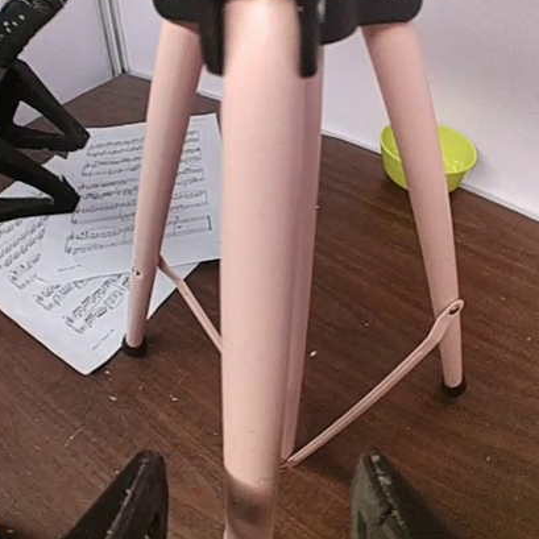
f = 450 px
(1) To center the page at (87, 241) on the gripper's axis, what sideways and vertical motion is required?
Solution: left 172 mm, down 101 mm
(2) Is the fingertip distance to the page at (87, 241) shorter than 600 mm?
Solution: yep
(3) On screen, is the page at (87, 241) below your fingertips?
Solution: nope
